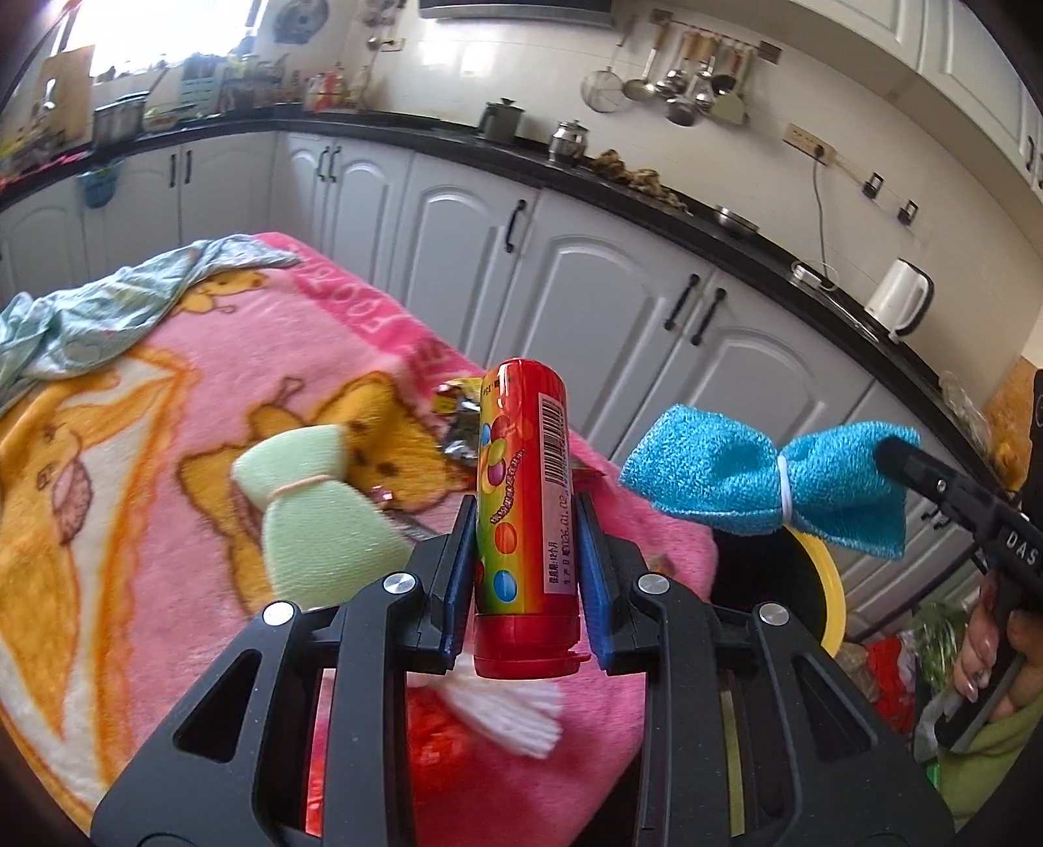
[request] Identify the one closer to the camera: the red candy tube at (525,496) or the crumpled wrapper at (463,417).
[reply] the red candy tube
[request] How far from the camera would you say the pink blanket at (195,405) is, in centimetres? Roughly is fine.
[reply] 26 cm
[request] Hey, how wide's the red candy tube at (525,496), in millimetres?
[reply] 26 mm
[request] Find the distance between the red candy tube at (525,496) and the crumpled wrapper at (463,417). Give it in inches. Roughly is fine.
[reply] 8 in
